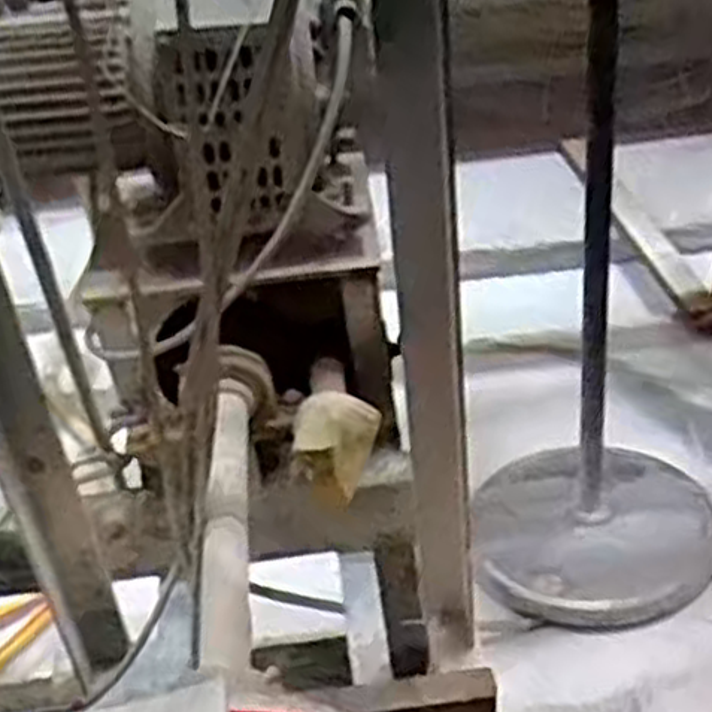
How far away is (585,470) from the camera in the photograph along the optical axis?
181.5 centimetres

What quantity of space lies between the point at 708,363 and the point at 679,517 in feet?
1.564

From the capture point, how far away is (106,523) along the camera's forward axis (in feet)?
4.049

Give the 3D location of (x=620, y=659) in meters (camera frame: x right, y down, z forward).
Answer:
(0.387, 0.444, 1.553)

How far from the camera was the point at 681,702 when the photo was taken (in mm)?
1478

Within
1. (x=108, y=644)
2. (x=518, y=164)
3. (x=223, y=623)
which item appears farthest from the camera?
(x=518, y=164)

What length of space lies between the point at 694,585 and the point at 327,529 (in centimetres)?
68.6

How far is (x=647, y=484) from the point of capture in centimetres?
178.2

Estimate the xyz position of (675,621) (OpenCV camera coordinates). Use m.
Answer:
(0.478, 0.397, 1.586)

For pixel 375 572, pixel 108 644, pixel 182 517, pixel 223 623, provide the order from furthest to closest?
1. pixel 375 572
2. pixel 108 644
3. pixel 182 517
4. pixel 223 623

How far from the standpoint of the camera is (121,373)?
1.162 meters

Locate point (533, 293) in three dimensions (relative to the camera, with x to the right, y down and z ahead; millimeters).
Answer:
(389, -134, 2401)

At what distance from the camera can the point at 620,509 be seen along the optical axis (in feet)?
5.595

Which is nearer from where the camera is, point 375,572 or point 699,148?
point 375,572

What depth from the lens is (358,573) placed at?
1.233 metres

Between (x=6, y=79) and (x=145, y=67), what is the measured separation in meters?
0.163

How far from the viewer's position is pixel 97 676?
44.05 inches

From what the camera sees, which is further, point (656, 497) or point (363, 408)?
point (656, 497)

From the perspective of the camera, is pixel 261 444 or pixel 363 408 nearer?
pixel 363 408

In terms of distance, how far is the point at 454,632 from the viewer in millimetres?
1179

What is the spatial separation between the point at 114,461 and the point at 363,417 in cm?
30.1

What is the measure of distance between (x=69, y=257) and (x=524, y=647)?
0.832 metres

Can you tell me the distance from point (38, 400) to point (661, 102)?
1005 millimetres
